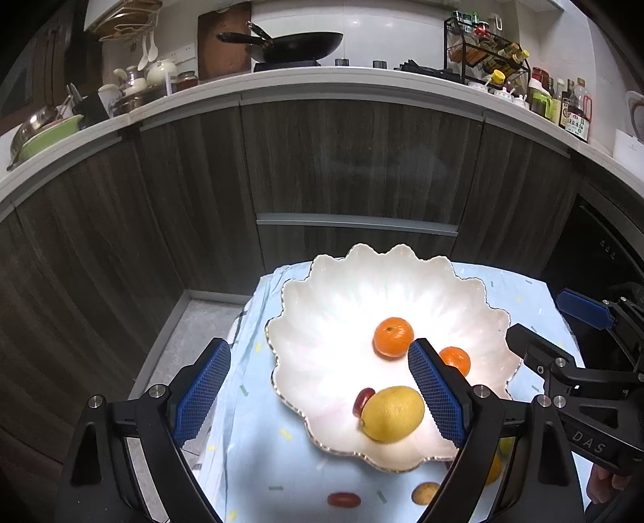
3D distance between the white countertop @ (322, 77) and the surface at (494, 388):
601 millimeters.
measured depth of the light blue cloth @ (250, 451):
196 millimeters.
the white scalloped bowl @ (322, 290) distance from lens:
315 millimeters.
the lemon @ (393, 413) observed depth:
179 millimeters.
lens-to-surface at (494, 388) distance:
193 millimeters.
estimated depth of the white countertop @ (322, 77):
396 millimeters.
